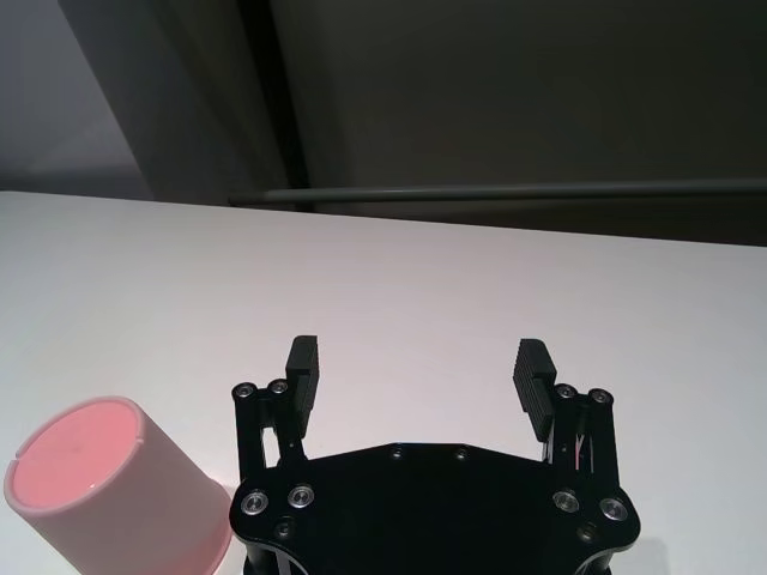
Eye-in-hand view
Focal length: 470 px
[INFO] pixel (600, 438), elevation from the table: 4.3in.
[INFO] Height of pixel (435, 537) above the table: 5.2in.
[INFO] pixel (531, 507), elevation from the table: 4.9in.
